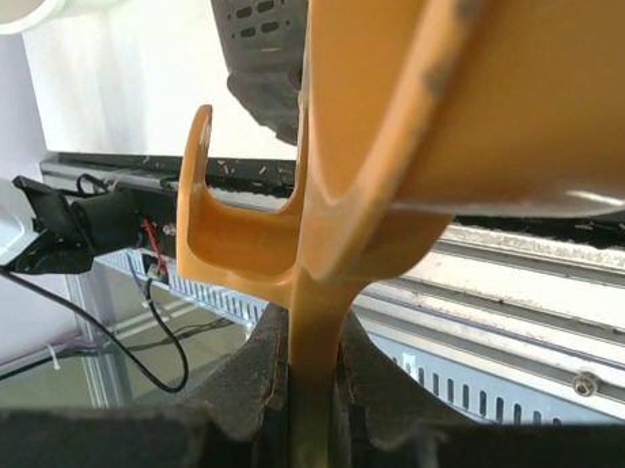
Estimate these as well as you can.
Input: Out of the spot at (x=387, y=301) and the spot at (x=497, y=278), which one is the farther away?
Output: spot at (x=387, y=301)
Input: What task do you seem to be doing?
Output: Gripping and moving an orange plastic object
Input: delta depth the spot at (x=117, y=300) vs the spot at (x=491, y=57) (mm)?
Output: 785
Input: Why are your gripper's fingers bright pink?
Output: They aren't pink; the fingers are dark, close to black.
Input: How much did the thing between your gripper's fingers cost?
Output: I can't tell its price from the photo.
